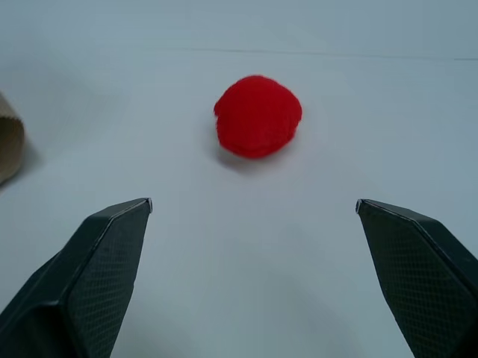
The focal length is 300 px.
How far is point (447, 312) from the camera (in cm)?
6.0
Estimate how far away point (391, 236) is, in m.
0.080
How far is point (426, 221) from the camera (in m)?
0.071
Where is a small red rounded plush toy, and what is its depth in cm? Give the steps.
Position in the image: (259, 115)
Opposite edges: (220, 96), (290, 139)
Size in pixels = √((290 − 220)² + (139 − 96)²) = 82 px
True size ≈ 5.9 cm
Depth = focal length × true size ÷ size in pixels = 300 × 5.9 ÷ 82 = 21.6 cm
